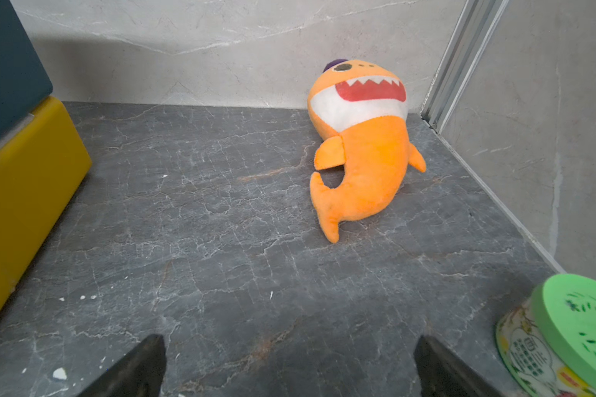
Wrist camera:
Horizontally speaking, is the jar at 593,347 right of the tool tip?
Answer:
Yes.
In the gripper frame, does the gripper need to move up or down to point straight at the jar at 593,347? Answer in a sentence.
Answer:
Move down.
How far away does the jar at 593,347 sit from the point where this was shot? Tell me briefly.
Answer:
Estimated at 143 mm.
